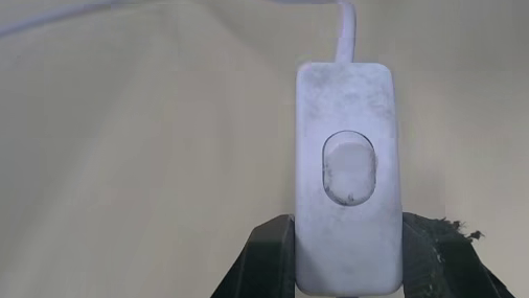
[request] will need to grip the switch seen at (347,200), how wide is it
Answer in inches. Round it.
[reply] About 1 inch.
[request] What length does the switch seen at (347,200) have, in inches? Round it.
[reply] About 2 inches.
